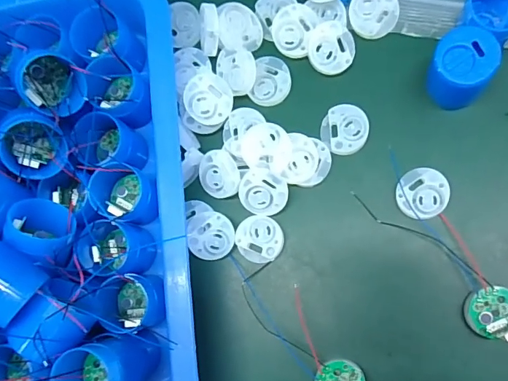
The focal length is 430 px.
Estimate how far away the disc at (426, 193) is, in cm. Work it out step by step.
Edges: (395, 193), (450, 193)
Physical size ≈ 2.9 cm
Apparent size = 450 - 395 = 55 px
Distance = focal length · physical size / apparent size = 430 · 2.9 / 55 = 22.7 cm
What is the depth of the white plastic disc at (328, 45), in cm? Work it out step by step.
Edges: (331, 20), (331, 75)
Physical size ≈ 3.0 cm
Apparent size = 75 - 20 = 55 px
Distance = focal length · physical size / apparent size = 430 · 3.0 / 55 = 23.5 cm
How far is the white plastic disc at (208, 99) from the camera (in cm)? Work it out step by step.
Edges: (208, 72), (208, 126)
Physical size ≈ 2.9 cm
Apparent size = 126 - 72 = 54 px
Distance = focal length · physical size / apparent size = 430 · 2.9 / 54 = 23.1 cm
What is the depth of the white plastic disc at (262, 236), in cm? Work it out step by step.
Edges: (235, 239), (284, 239)
Physical size ≈ 2.7 cm
Apparent size = 284 - 235 = 49 px
Distance = focal length · physical size / apparent size = 430 · 2.7 / 49 = 23.7 cm
